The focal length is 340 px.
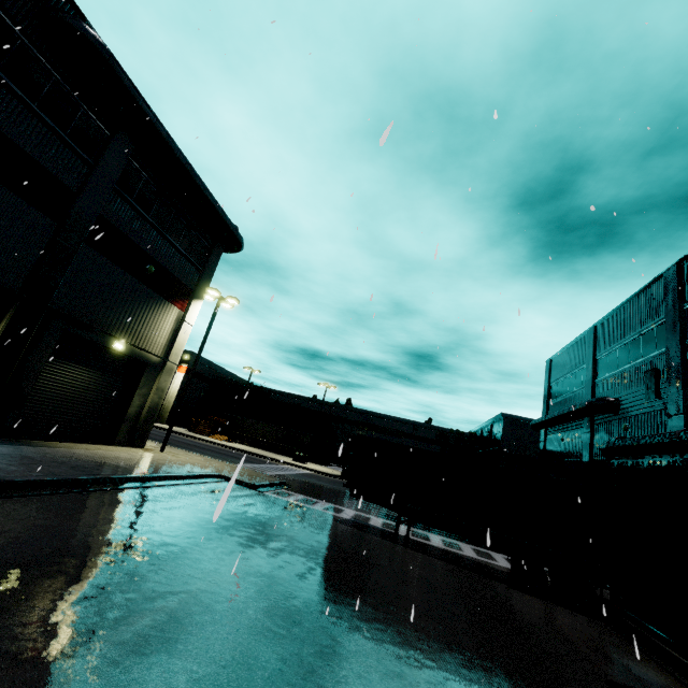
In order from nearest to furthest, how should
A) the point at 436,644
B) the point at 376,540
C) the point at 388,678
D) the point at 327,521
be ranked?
the point at 388,678
the point at 436,644
the point at 376,540
the point at 327,521

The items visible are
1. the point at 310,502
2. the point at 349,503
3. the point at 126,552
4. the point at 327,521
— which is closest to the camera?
the point at 126,552

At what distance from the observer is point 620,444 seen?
642 inches

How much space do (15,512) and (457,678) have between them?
28.8ft

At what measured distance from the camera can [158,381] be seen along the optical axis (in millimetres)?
19266

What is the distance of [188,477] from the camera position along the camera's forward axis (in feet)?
48.0

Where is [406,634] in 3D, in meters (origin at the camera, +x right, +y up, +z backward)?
(1.12, -5.19, -6.14)

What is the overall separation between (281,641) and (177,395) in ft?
164

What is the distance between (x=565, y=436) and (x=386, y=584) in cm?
2343

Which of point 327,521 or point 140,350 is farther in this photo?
point 140,350

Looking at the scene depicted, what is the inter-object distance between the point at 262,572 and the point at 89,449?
38.1 ft

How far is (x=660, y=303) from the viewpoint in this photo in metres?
17.7

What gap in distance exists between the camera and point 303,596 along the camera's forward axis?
6621mm

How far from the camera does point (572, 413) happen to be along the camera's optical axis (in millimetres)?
22922

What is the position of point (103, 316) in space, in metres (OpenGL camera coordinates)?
(-10.88, 1.24, -15.58)

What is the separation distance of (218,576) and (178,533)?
2.33m

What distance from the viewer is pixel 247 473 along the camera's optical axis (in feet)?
65.2

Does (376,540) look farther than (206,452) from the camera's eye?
No

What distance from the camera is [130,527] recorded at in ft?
25.7

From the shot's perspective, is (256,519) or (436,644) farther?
(256,519)

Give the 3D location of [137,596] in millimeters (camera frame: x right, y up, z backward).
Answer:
(-3116, -3796, -5180)

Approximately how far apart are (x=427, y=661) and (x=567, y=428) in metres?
25.7

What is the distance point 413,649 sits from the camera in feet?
18.6
